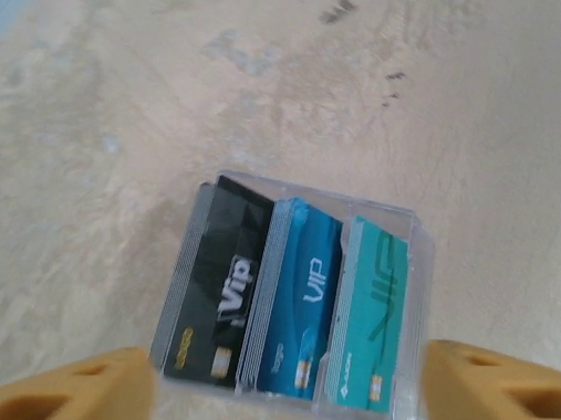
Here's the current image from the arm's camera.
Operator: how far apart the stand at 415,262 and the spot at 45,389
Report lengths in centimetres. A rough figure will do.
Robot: It comes to 20 centimetres.
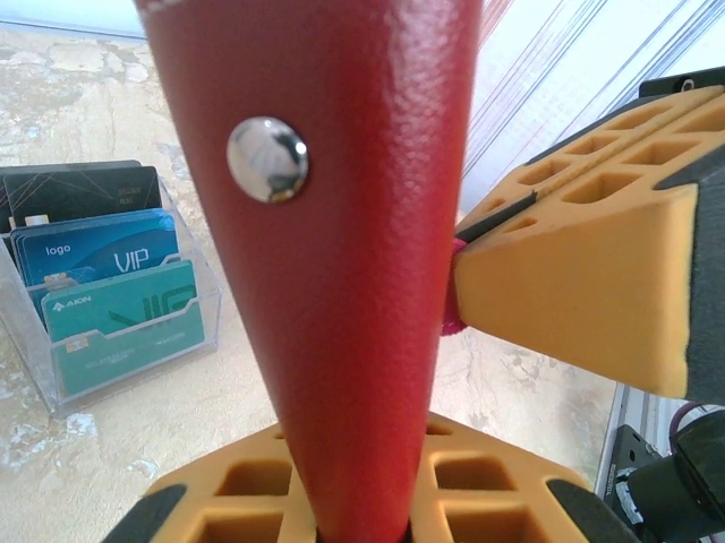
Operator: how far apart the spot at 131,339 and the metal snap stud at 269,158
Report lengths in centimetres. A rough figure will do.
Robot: It comes to 26 centimetres.
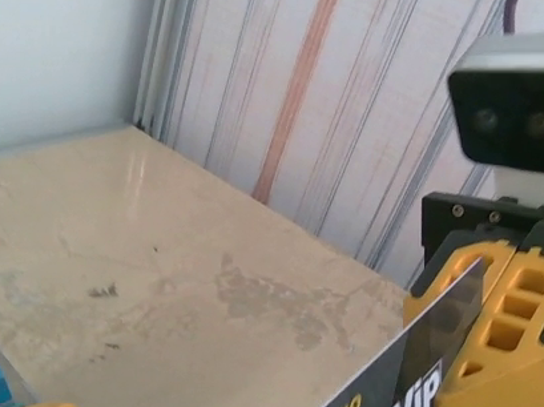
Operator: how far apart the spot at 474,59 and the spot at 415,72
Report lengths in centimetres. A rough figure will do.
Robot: It comes to 56 centimetres.
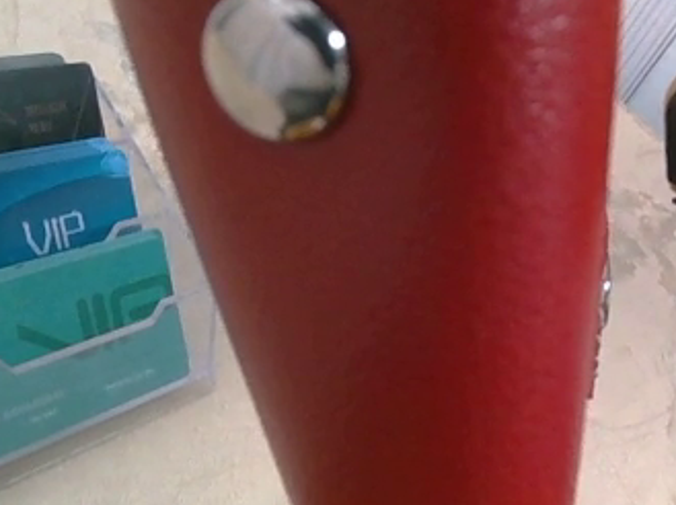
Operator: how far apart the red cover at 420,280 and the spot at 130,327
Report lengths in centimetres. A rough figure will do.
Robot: It comes to 26 centimetres.
